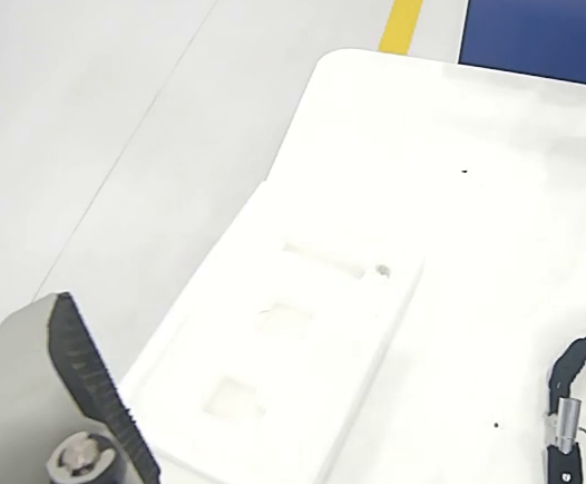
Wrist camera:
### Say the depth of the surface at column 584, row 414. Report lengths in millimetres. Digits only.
455

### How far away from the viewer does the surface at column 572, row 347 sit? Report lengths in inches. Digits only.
19.0

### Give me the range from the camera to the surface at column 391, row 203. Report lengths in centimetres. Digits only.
64.0

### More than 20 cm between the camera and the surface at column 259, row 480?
yes

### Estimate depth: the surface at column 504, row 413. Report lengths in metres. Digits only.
0.466

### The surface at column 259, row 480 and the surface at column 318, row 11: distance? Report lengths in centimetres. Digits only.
182.7

